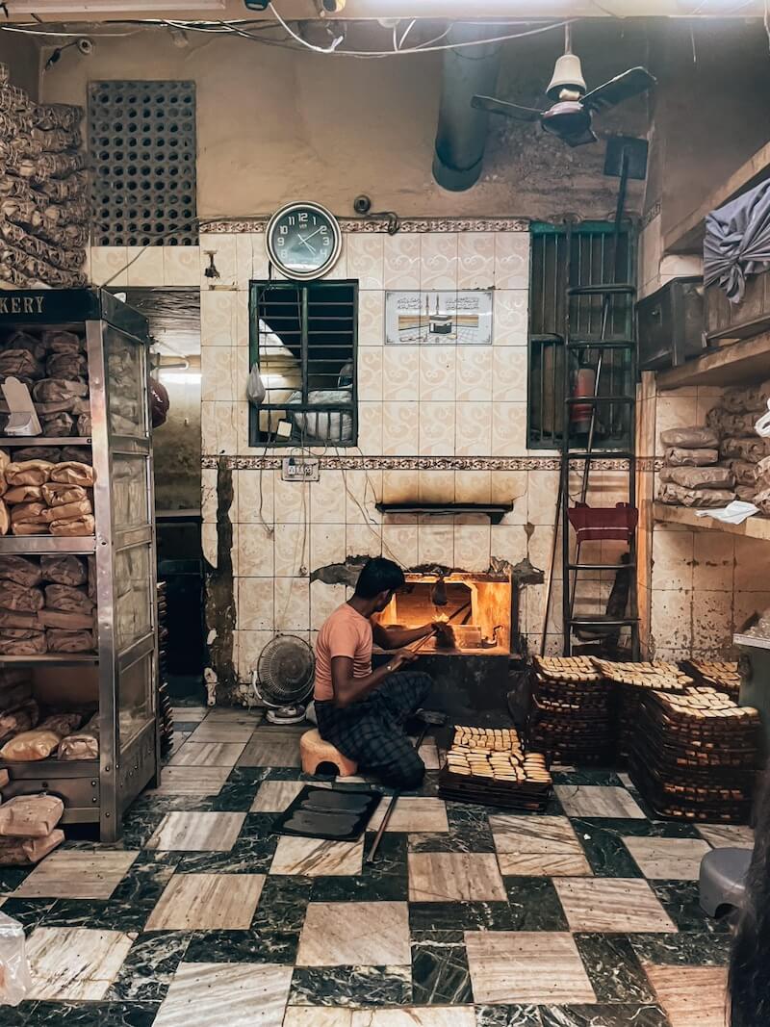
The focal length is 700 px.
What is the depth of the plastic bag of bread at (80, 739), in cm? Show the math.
Edges: (94, 714), (94, 760)
Actual size ≈ 24.5 cm
Size in the image = 760 − 714 = 46 px
Depth = focal length × actual size ÷ size in the image = 700 × 24.5 ÷ 46 = 372.8 cm
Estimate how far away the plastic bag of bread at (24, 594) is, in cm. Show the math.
Edges: (0, 596), (43, 596)
Actual size ≈ 23.5 cm
Size in the image = 43 − 0 = 43 px
Depth = focal length × actual size ÷ size in the image = 700 × 23.5 ÷ 43 = 382.6 cm
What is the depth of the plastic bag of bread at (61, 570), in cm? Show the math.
Edges: (41, 570), (88, 570)
Actual size ≈ 25.4 cm
Size in the image = 88 − 41 = 47 px
Depth = focal length × actual size ÷ size in the image = 700 × 25.4 ÷ 47 = 378.3 cm
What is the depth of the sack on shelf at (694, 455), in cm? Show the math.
Edges: (663, 456), (718, 456)
Actual size ≈ 39.7 cm
Size in the image = 718 − 663 = 55 px
Depth = focal length × actual size ÷ size in the image = 700 × 39.7 ÷ 55 = 505.3 cm
